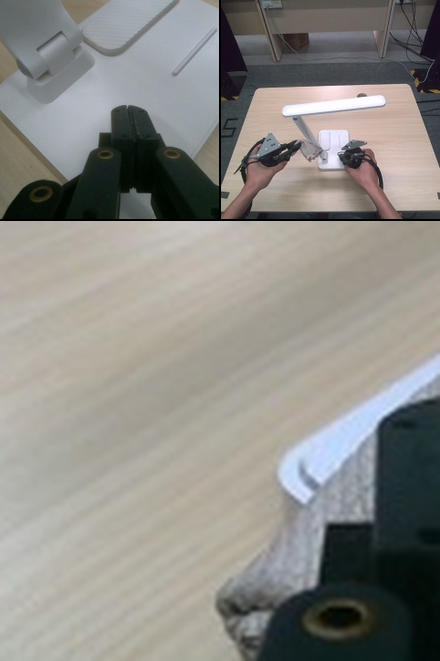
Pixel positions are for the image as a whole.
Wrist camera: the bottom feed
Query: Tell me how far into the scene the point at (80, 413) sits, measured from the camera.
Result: ~366mm
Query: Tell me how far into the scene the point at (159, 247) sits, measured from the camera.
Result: ~455mm
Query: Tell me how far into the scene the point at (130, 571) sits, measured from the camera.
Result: ~300mm
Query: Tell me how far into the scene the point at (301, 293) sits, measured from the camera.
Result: ~403mm
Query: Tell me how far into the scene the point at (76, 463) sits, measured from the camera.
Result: ~346mm
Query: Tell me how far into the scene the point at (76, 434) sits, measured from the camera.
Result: ~358mm
